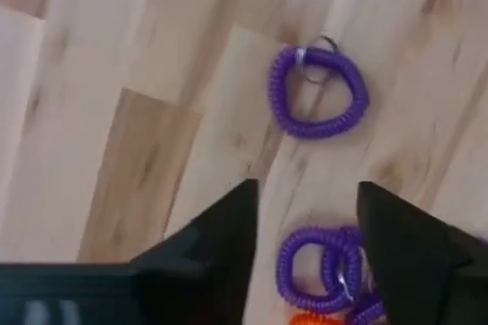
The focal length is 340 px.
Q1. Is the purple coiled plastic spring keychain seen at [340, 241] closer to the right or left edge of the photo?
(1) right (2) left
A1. 1

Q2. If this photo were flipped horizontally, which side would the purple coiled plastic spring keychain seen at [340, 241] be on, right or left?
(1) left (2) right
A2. 1

